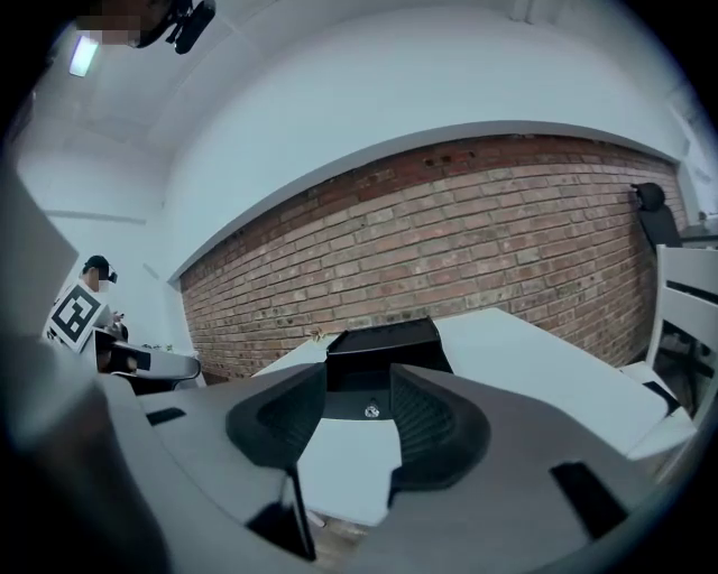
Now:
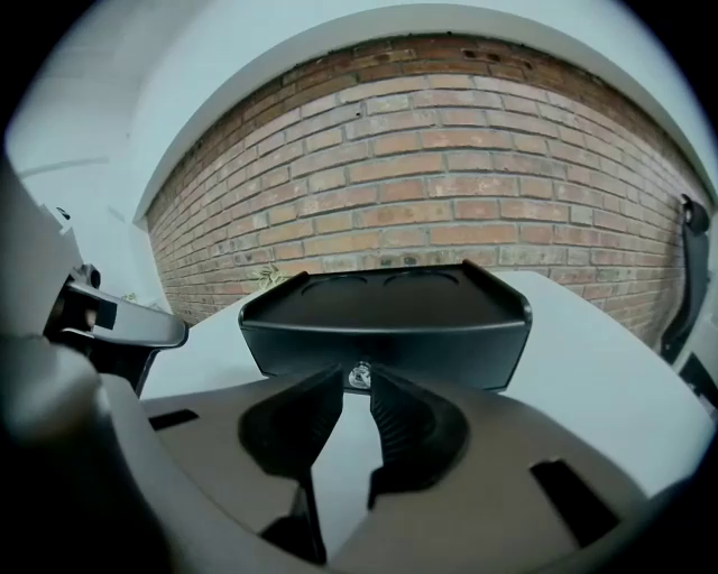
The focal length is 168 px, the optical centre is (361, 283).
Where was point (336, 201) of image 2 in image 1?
[354, 282]
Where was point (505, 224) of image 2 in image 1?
[465, 282]
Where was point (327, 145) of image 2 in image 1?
[345, 246]
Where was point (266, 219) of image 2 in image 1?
[305, 294]
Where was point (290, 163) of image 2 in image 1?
[320, 257]
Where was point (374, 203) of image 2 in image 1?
[378, 282]
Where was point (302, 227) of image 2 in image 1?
[332, 299]
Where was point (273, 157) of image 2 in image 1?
[307, 252]
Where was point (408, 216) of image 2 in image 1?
[401, 288]
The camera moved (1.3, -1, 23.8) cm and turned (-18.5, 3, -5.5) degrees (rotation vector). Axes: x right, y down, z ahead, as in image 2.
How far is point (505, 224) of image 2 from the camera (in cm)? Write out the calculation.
In image 1: (465, 282)
Lens distortion: too large to triangulate
Depth ≈ 32.6 cm
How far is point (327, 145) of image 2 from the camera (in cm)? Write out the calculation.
In image 1: (345, 246)
Lens distortion: too large to triangulate
Depth ≈ 37.0 cm
